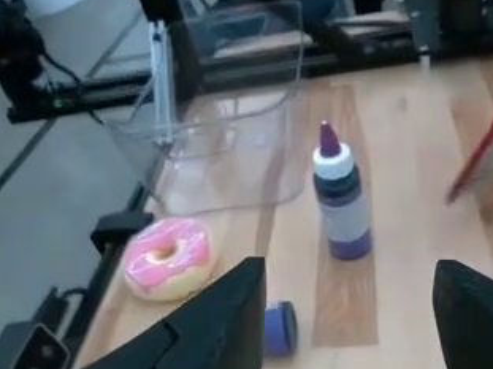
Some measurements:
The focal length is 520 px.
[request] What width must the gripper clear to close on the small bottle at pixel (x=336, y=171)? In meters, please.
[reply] Approximately 0.031 m
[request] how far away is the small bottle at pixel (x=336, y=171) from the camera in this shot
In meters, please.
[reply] Approximately 0.365 m
